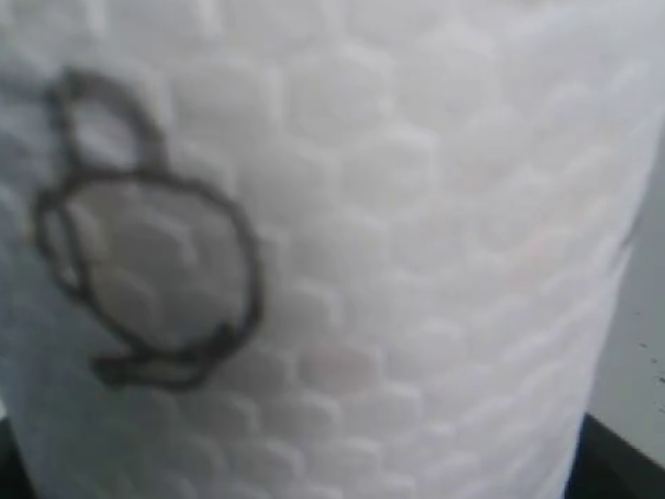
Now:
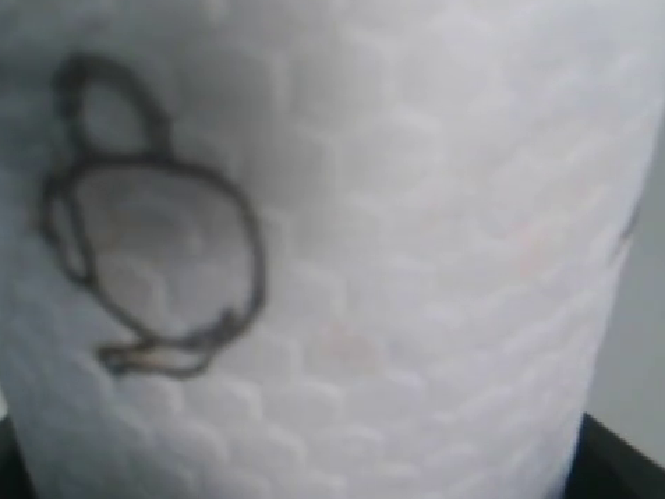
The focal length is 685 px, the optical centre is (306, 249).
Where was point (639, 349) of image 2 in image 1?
hidden
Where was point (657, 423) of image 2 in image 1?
out of view
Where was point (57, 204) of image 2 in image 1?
moved
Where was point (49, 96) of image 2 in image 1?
moved
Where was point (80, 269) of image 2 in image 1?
moved
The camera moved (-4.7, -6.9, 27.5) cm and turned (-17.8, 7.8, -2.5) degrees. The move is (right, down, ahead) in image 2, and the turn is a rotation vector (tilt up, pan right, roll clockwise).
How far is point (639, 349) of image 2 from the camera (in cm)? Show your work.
In image 1: hidden, so can't triangulate
Depth ≈ 46.8 cm
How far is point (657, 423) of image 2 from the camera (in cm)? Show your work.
In image 1: out of view, so can't triangulate
Depth ≈ 46.8 cm
